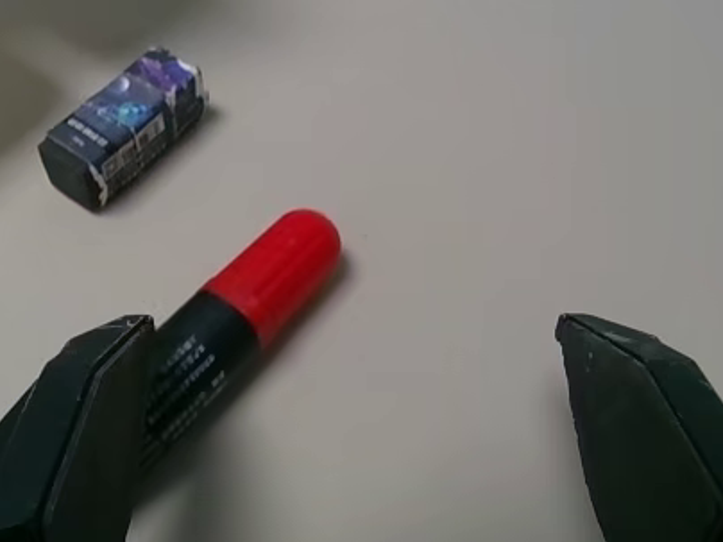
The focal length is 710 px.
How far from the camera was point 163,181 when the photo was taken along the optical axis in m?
0.17

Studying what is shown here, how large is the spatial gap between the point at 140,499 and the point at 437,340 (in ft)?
0.23

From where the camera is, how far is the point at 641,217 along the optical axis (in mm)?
185

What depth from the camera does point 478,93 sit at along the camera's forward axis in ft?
0.66

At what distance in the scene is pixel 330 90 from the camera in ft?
0.64

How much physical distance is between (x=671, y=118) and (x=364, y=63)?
0.09 m

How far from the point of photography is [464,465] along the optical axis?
144mm

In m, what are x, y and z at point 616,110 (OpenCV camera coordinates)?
(0.071, -0.045, 0.204)

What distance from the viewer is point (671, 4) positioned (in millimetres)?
232

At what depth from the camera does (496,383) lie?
0.15 meters

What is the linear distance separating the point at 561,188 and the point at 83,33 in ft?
0.46

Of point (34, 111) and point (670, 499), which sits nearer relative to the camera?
point (670, 499)

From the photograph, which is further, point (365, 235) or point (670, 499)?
point (365, 235)

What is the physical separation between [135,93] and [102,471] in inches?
4.08

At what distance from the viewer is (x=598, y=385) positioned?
0.363 ft

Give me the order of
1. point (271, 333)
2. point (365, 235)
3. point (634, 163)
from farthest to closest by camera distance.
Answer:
1. point (634, 163)
2. point (365, 235)
3. point (271, 333)

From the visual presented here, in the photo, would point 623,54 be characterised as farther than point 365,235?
Yes

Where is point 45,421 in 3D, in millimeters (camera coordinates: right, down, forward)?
(-40, 19, 85)

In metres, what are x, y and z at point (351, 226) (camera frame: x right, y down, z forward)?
(-0.003, -0.011, 0.172)

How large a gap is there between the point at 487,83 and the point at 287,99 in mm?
57

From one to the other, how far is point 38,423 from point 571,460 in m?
0.11

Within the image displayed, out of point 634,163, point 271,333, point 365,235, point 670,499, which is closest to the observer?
point 670,499

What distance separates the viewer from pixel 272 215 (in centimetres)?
17.1
